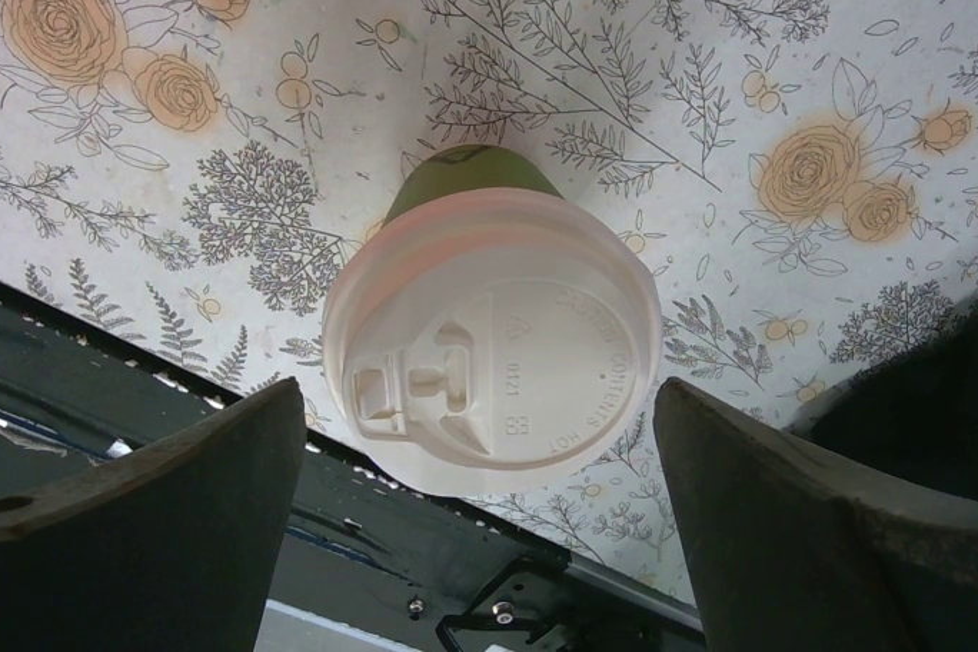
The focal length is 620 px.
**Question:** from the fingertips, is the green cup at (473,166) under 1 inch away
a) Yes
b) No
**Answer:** b

